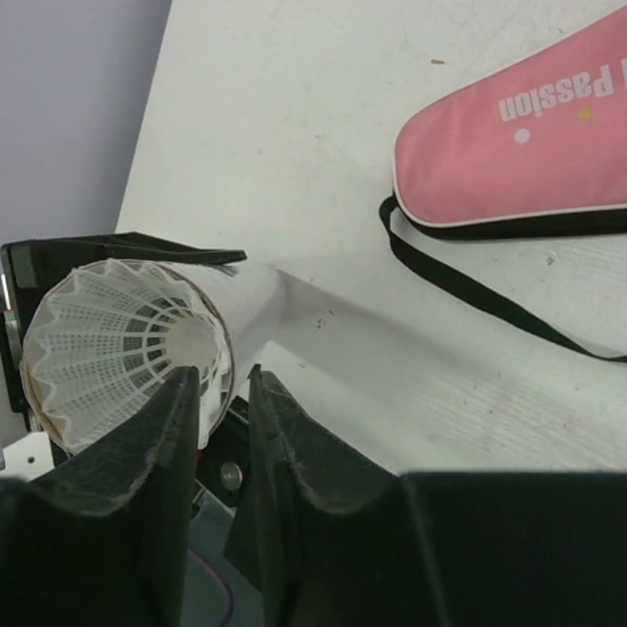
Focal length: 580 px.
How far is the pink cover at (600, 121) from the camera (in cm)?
37.5
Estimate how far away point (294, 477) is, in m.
0.076
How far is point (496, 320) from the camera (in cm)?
41.6
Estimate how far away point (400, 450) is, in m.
0.466
